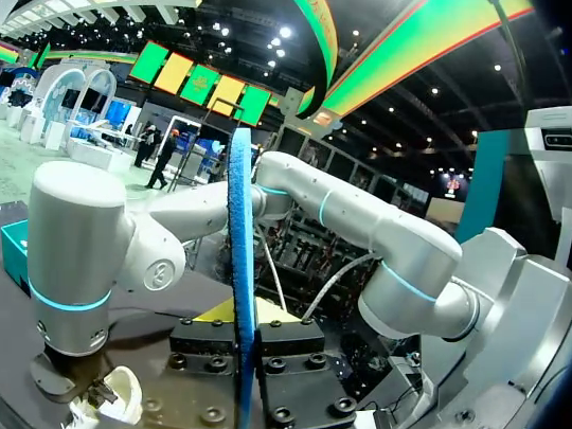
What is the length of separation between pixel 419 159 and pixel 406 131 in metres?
1.161

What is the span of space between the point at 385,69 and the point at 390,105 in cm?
182.1

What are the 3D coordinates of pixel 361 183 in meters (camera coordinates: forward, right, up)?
(2.339, 0.831, 0.332)

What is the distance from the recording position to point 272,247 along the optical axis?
2.384m

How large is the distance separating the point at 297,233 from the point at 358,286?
46.80 inches

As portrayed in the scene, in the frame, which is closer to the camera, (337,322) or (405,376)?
(405,376)

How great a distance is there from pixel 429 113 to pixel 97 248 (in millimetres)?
6192

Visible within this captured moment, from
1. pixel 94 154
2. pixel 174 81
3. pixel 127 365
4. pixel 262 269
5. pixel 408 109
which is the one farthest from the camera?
pixel 174 81

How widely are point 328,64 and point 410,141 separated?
3.643 m

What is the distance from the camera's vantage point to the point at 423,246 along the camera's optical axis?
272 mm

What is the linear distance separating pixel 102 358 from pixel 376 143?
23.841ft

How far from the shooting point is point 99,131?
352.9 centimetres

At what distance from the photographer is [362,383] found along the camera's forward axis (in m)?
1.437

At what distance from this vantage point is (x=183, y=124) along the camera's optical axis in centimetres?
567.6

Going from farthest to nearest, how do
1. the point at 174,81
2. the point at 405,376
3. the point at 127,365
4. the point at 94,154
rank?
the point at 174,81
the point at 94,154
the point at 405,376
the point at 127,365

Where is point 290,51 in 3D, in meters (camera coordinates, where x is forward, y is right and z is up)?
(4.496, 0.257, 4.028)

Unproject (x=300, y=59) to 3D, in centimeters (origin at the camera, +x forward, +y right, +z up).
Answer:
(471.5, 49.0, 390.6)

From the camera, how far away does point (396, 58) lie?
2917 mm

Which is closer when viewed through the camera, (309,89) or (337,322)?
(337,322)

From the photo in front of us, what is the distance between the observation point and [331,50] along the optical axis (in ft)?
11.773

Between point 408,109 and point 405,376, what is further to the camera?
point 408,109

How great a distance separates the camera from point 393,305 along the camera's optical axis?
28.3 cm

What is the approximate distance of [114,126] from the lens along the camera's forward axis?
4.446 metres
